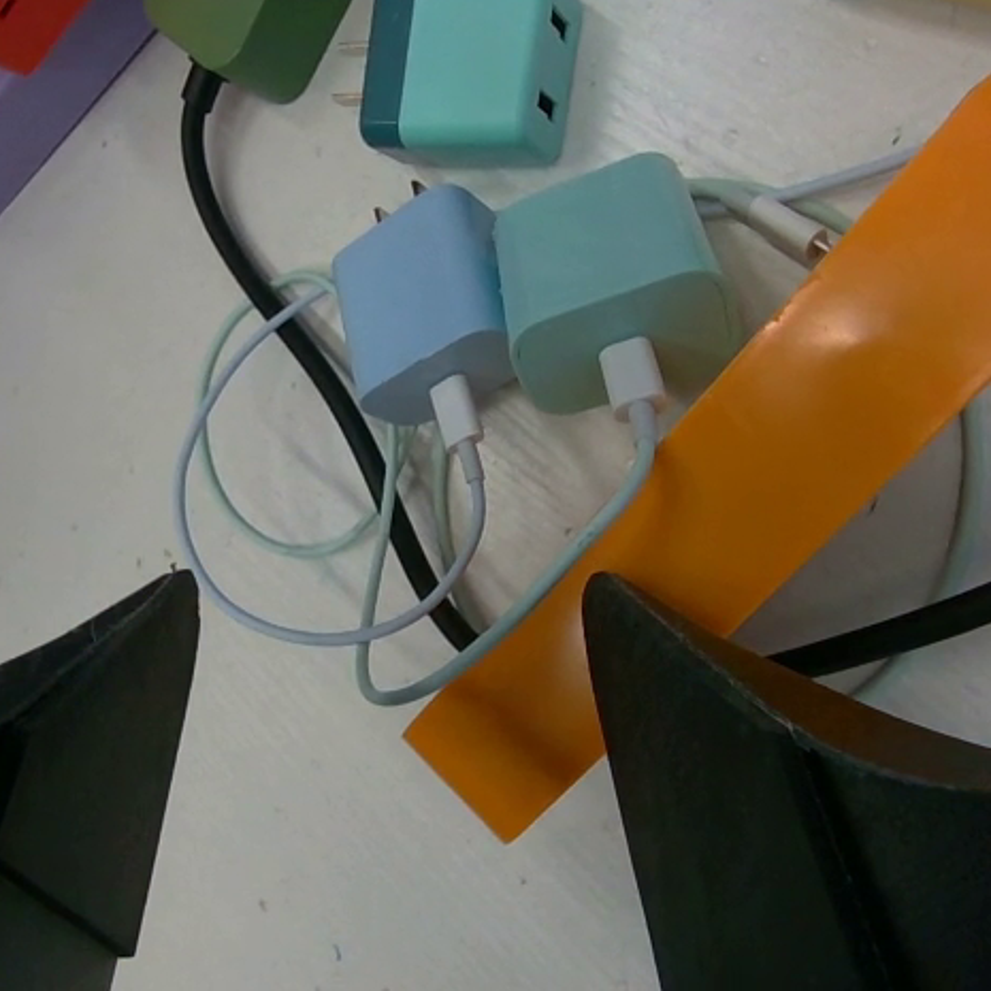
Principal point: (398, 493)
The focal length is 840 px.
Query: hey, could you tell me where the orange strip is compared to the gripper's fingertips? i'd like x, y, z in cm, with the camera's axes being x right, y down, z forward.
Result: (8.3, -5.0, -2.5)
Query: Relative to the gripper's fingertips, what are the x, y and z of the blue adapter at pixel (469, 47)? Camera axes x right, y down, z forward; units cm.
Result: (1.7, -11.8, 3.7)
